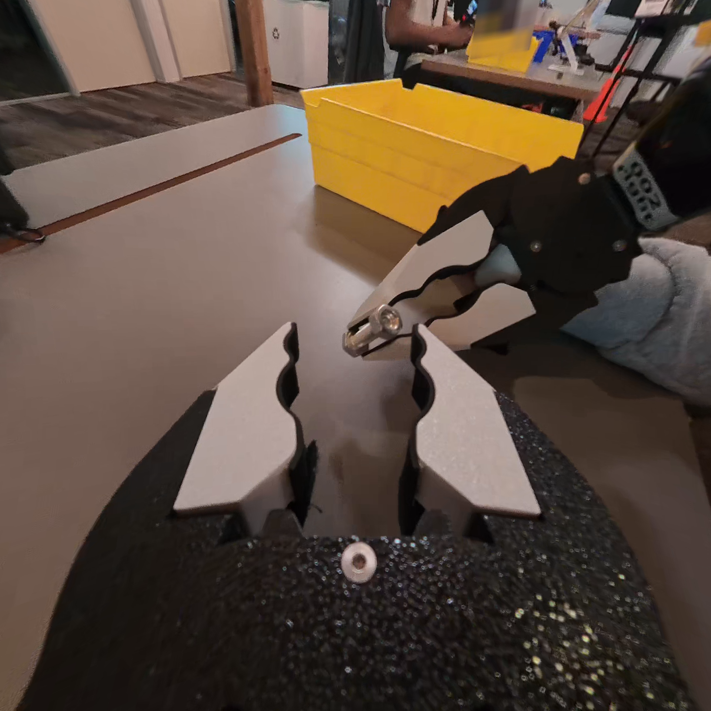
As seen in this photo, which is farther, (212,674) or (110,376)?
(110,376)

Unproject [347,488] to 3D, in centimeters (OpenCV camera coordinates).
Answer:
(-0.5, 7.7, 17.3)

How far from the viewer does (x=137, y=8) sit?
2905 mm

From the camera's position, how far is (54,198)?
0.346m

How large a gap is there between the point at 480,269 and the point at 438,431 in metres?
0.157

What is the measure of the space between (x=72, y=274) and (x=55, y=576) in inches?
9.67

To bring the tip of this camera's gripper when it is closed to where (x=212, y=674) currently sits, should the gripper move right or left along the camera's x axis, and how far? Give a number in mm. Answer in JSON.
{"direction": "left", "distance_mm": 19}

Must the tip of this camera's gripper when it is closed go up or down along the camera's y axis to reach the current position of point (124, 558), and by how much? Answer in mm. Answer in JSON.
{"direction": "down", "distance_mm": 51}

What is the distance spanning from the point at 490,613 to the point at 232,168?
21.70 inches

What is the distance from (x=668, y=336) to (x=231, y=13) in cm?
590.7

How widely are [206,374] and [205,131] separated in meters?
0.553

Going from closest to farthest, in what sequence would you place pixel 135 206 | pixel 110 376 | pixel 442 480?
1. pixel 442 480
2. pixel 110 376
3. pixel 135 206

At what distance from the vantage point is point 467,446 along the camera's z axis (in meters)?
0.075

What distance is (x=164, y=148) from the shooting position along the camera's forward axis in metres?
0.468

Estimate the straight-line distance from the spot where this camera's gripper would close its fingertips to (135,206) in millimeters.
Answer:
364

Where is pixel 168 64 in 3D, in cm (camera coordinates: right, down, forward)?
(-205.0, -318.5, 326.6)

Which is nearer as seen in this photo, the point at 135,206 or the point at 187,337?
the point at 187,337

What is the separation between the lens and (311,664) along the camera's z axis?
1.56 inches

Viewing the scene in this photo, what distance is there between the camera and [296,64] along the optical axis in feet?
11.405

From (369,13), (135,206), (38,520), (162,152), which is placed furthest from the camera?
(369,13)

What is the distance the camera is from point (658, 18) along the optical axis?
2077mm

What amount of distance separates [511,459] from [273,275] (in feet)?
0.889

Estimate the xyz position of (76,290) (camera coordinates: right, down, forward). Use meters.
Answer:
(-0.238, -0.056, 0.255)

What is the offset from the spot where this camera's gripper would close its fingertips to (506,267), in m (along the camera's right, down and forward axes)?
(0.095, -0.040, 0.035)

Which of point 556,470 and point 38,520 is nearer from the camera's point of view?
point 556,470

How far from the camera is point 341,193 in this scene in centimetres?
41.1

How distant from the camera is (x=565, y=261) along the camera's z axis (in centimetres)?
16.3
